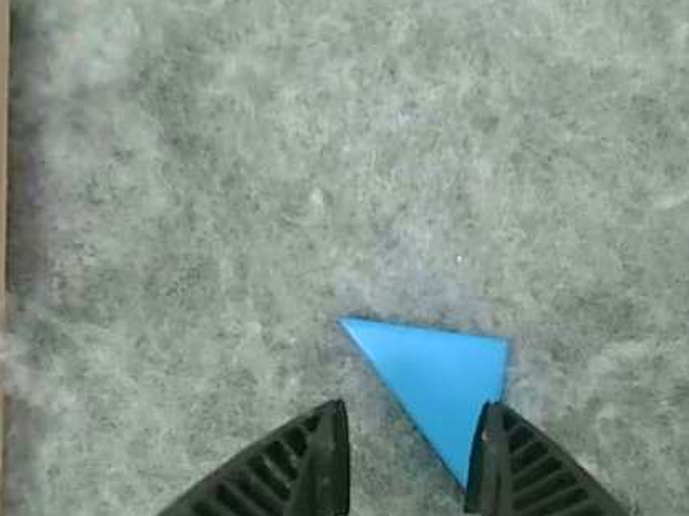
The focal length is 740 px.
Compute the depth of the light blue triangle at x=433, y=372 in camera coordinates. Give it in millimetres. 147mm
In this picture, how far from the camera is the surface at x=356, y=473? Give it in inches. 5.9in
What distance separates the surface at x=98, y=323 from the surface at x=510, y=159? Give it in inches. 3.6in
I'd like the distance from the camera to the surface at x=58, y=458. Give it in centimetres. 14.7cm
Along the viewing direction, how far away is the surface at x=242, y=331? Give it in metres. 0.153m
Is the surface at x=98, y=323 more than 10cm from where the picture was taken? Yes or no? yes
